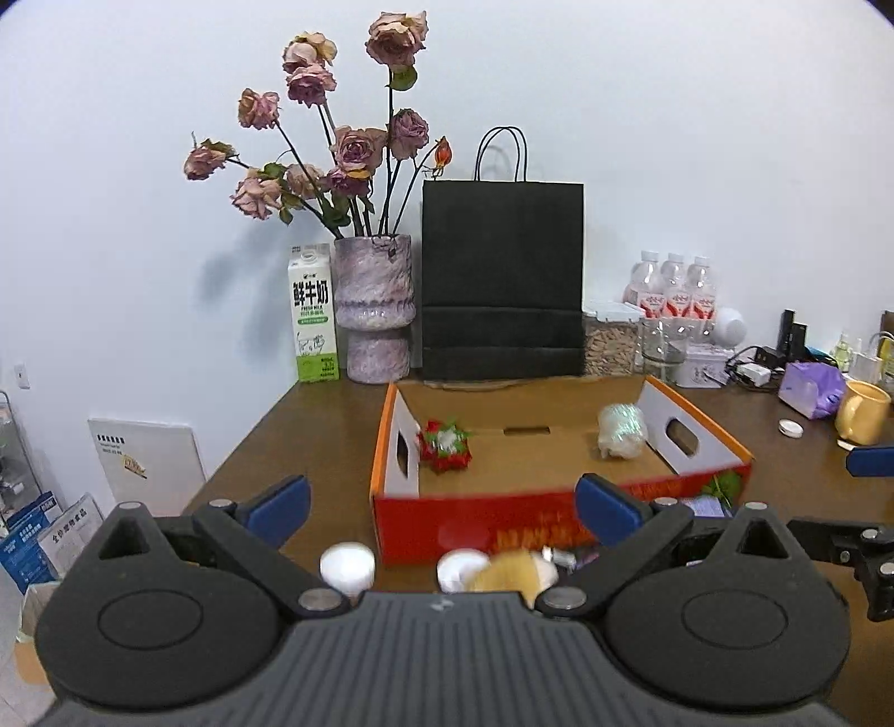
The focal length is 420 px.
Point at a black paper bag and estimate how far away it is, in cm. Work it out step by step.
Pixel: (503, 279)
Edges: (421, 281), (583, 279)
Span in the image = √((583 - 421)² + (281 - 279)²) = 162 px
Real span ≈ 25.6 cm
Depth = focal length × real span / span in the image = 420 × 25.6 / 162 = 66.4 cm
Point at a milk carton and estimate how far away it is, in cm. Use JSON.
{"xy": [312, 319], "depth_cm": 67.8}
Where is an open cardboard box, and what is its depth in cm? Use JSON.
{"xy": [559, 520], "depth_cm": 29.2}
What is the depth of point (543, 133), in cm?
65.2
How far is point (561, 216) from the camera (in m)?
0.60
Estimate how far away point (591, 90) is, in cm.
61.4
